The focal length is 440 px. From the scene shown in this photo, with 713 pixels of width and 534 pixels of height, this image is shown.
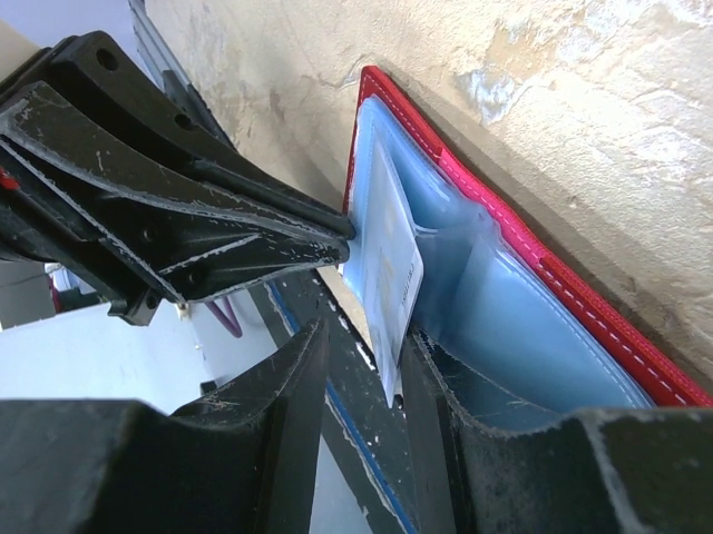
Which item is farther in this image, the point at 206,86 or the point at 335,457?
the point at 206,86

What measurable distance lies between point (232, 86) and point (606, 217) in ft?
0.93

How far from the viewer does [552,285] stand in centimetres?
10.8

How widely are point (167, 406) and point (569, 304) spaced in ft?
8.83

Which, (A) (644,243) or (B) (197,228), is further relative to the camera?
(B) (197,228)

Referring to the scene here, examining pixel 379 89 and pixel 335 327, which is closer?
pixel 379 89

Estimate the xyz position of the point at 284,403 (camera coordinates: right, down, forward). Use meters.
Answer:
(-0.014, 0.023, 0.076)

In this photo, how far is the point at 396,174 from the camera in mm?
138

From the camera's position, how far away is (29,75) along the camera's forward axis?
5.64 inches

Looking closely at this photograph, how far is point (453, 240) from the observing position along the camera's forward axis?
0.13 meters

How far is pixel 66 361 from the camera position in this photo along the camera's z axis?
2.49m

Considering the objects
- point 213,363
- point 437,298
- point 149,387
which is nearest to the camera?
point 437,298

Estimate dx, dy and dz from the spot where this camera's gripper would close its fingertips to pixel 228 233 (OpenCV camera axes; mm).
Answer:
(-54, -34, 27)

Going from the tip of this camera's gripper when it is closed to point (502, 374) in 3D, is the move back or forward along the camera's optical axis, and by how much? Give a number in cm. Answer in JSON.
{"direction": "back", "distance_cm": 2.6}

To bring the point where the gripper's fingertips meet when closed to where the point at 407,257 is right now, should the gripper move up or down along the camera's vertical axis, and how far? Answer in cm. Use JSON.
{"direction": "up", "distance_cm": 2.3}

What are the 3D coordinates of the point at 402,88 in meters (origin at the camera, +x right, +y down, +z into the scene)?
(0.013, -0.064, 0.151)

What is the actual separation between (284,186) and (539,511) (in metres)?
0.16

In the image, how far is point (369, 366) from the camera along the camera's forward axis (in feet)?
0.74

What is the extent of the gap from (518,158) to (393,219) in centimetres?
4.1

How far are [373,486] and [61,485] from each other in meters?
0.24

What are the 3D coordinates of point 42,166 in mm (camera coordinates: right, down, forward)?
(-103, -34, 138)

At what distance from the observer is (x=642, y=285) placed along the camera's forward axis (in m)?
0.10

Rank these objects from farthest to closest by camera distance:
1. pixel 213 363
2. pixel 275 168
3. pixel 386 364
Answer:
pixel 213 363, pixel 275 168, pixel 386 364

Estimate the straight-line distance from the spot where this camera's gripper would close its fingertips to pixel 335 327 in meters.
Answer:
0.10

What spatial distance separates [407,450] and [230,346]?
1.219 ft

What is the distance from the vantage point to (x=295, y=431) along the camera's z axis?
0.283 feet

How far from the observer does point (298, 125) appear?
0.23 meters
